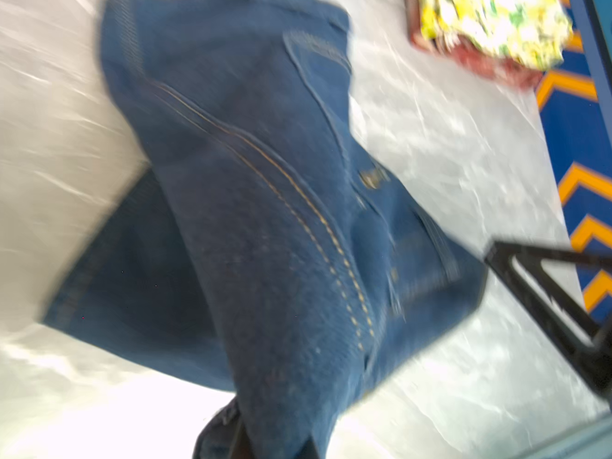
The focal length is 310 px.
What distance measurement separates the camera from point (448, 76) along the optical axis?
1.448 feet

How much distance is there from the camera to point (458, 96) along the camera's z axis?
444mm

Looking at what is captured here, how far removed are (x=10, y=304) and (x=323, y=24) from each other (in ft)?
1.20

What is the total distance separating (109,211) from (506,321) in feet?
1.49

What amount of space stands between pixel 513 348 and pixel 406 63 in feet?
1.17

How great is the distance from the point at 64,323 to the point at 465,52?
1.723ft

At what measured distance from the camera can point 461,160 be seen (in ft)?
1.39

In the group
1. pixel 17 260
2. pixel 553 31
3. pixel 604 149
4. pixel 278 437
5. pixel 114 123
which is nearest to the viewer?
pixel 278 437

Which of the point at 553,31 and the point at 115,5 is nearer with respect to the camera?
the point at 115,5

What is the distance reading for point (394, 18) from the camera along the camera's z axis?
40.7cm

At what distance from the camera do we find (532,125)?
52.6cm

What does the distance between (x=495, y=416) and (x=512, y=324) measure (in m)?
0.10

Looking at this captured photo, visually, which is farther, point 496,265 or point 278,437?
point 496,265

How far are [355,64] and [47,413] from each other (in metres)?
0.40

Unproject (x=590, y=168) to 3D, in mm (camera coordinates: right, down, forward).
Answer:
(452, -95, 548)

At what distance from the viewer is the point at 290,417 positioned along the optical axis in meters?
0.07

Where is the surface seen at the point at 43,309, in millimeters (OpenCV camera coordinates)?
(-175, 49, 192)

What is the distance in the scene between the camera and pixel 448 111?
429 millimetres

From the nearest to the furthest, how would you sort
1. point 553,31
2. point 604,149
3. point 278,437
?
1. point 278,437
2. point 553,31
3. point 604,149

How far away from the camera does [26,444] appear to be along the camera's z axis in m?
0.18

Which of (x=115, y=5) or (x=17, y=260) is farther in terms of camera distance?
(x=115, y=5)

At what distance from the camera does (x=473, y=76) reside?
0.47m

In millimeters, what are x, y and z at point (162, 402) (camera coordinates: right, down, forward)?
(-105, 115, 220)
